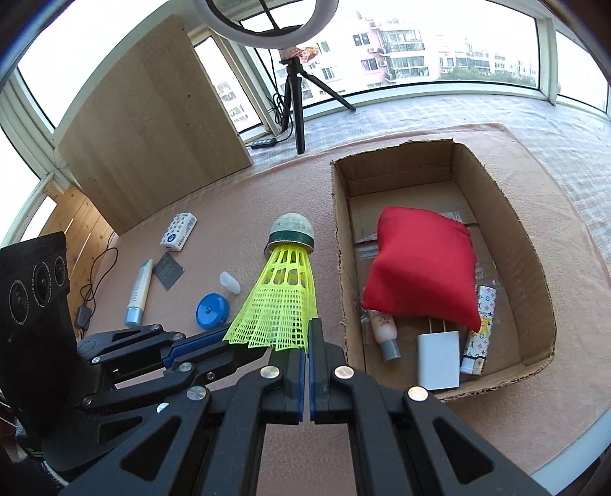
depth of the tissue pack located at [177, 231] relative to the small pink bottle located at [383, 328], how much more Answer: 21.0 cm
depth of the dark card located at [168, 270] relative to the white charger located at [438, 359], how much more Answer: 23.8 cm
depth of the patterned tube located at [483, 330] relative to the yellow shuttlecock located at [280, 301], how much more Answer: 4.2 cm
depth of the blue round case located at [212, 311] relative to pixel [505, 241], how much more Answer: 11.1 cm
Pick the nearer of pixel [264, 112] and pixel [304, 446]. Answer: Pixel [304, 446]
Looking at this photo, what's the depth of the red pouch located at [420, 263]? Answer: 17.3 cm
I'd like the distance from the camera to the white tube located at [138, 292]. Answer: 35.7 cm
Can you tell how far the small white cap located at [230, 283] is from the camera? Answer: 28.8 cm
